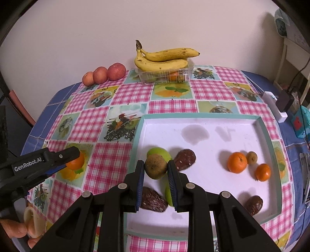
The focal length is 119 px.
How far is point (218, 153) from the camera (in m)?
0.206
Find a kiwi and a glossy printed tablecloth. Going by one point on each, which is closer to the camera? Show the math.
Kiwi: at (155, 168), depth ≈ 11.3 cm
Glossy printed tablecloth: at (120, 91), depth ≈ 37.6 cm
Compare the depths: 11.3 < 37.6
Closer: kiwi
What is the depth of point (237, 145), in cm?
20.6
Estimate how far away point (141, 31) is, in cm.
34.0
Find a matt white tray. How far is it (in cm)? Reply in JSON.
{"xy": [232, 133], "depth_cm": 22.3}
